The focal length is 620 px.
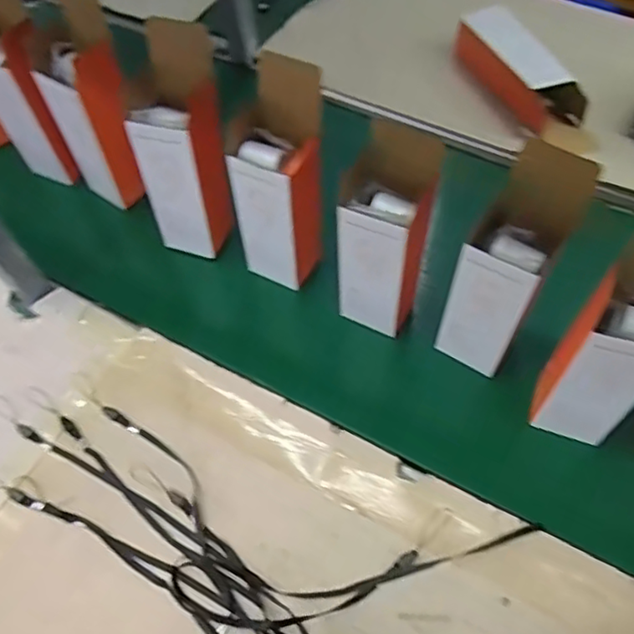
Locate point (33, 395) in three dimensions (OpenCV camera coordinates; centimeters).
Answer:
(-28.1, 7.7, 61.0)

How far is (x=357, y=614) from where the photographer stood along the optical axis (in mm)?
506

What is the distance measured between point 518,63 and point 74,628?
2.545ft

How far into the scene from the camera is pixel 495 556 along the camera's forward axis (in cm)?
52.1

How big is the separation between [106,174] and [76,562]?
42.6 cm

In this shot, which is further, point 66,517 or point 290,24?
point 290,24

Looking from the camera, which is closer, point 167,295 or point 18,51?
point 18,51

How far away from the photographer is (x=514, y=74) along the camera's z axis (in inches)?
29.57

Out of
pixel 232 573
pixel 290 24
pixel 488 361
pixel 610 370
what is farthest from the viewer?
pixel 290 24

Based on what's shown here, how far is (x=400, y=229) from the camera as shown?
50.5 centimetres

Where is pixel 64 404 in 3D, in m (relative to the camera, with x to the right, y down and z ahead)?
(-0.249, 0.086, 0.609)

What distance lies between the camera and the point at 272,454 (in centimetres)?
56.8

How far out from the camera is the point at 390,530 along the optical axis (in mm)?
537

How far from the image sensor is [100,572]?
526mm

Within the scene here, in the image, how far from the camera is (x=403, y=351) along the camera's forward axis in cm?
66.2

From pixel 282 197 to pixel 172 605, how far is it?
14.31 inches

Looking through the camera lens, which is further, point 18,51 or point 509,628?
point 18,51

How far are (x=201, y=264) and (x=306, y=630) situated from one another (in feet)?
1.348

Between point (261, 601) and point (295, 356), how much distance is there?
0.286 meters

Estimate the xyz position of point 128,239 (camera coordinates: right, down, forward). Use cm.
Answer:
(-24.1, -9.9, 78.8)

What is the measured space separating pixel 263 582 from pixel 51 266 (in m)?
0.549

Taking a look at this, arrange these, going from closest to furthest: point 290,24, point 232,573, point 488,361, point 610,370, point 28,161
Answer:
1. point 610,370
2. point 232,573
3. point 488,361
4. point 28,161
5. point 290,24

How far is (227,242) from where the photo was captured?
0.695 m
